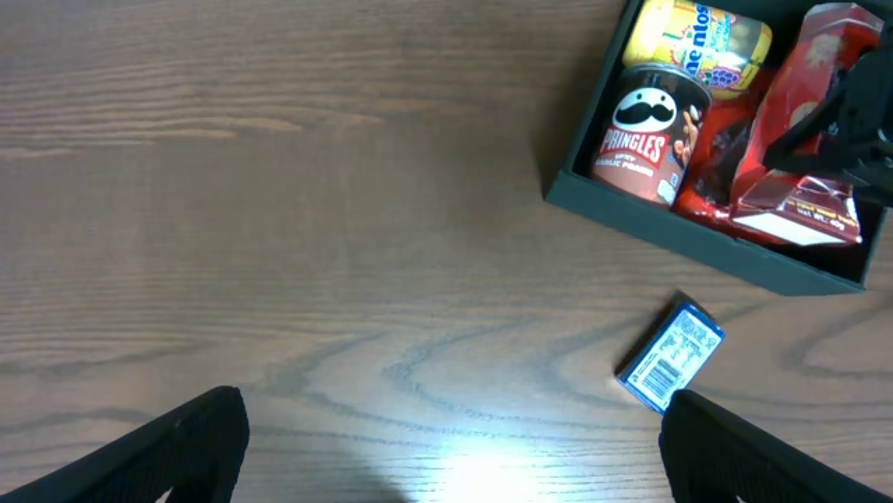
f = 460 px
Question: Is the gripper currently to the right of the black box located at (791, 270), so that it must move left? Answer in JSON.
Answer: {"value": false}

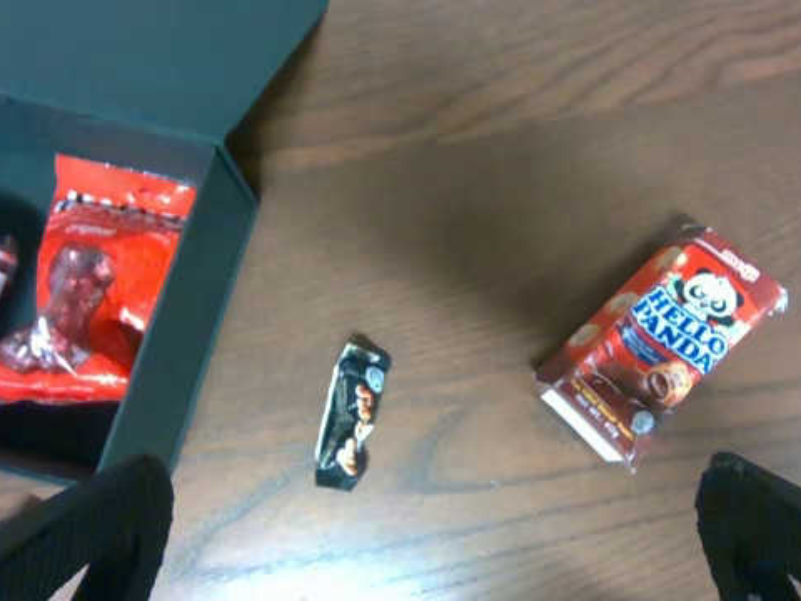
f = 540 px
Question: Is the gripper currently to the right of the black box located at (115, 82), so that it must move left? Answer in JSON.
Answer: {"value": true}

